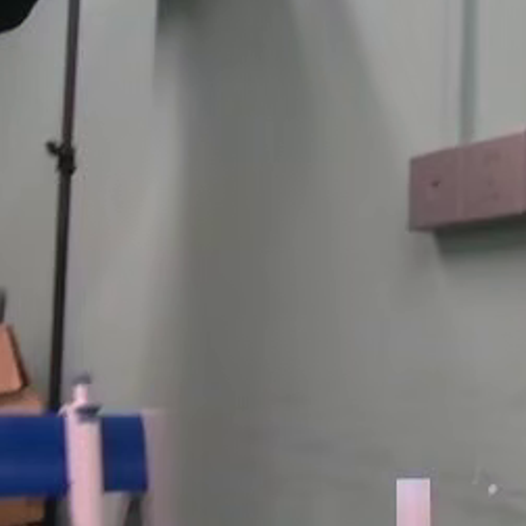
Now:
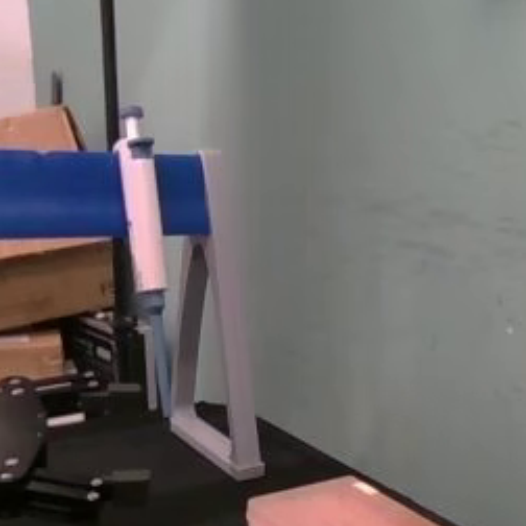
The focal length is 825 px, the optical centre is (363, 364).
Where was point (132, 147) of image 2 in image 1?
[79, 413]
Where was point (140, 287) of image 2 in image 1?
out of view
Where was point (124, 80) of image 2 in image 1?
[68, 303]
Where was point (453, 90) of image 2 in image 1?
[381, 345]
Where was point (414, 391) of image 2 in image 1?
out of view
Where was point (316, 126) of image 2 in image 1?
[252, 364]
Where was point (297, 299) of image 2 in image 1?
out of view
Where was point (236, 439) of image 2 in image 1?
out of view
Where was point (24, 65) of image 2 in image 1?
out of view
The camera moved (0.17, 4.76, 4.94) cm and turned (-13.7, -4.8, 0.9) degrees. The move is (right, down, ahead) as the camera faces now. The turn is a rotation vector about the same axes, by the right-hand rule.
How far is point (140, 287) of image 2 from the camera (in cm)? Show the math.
Same point in image 1: out of view, so can't triangulate
Depth by eye ≈ 64.5 cm
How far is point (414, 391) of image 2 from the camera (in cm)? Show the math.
Same point in image 1: out of view, so can't triangulate
Depth by eye ≈ 109.7 cm
